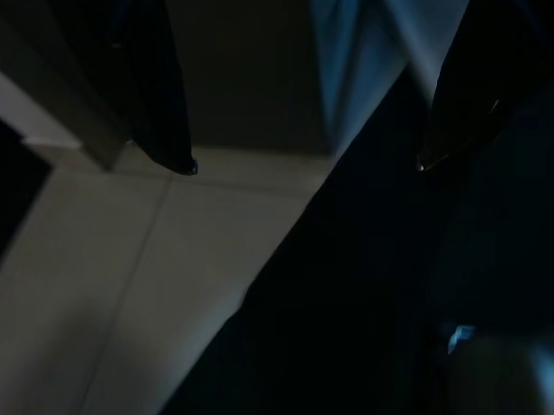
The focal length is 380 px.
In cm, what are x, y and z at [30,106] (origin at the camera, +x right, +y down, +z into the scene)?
(-55.3, -22.8, 84.1)

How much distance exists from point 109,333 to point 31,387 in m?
0.209

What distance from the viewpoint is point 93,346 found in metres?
0.856

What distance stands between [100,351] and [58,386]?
0.117m

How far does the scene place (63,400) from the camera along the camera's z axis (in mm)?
836

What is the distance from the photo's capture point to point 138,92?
0.073 metres

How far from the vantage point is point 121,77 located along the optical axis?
0.231ft

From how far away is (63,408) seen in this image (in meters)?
0.830

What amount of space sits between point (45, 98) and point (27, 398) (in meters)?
0.668

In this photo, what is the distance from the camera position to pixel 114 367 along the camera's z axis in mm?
835

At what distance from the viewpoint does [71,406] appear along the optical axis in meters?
0.830

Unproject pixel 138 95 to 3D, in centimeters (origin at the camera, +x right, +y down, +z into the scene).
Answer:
(-2.7, -2.2, 7.4)

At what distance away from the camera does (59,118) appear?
855mm

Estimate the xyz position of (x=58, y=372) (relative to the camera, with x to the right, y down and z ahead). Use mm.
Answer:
(-490, 370, 853)

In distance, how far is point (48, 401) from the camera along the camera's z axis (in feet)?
2.755

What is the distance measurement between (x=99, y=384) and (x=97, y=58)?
938 millimetres
